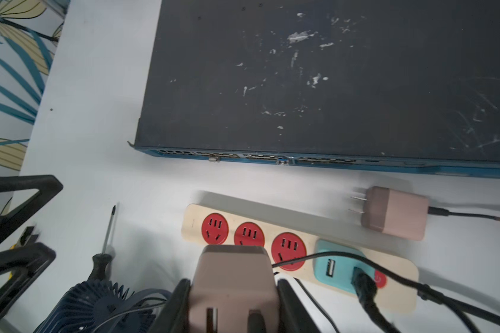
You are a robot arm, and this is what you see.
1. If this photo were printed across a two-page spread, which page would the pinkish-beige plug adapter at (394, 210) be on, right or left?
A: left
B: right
B: right
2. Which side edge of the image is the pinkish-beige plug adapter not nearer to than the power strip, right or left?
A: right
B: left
B: left
